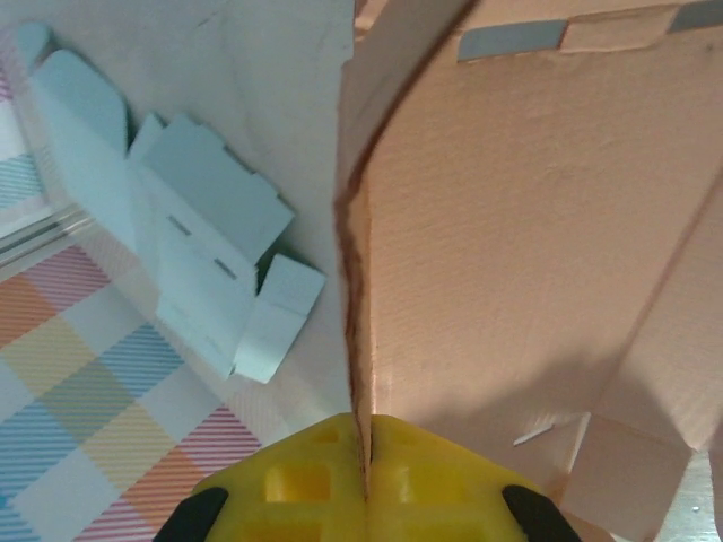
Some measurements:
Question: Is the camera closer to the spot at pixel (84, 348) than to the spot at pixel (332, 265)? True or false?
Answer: False

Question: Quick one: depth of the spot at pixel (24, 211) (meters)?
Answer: 0.628 meters

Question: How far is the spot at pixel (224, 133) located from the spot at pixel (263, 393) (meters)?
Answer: 0.314 meters

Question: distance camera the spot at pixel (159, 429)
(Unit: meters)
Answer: 0.634 meters

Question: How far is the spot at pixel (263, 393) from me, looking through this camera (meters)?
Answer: 0.486 meters

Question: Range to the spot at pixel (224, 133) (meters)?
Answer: 0.257 meters

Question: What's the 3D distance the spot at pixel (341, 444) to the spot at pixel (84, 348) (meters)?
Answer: 0.696 meters

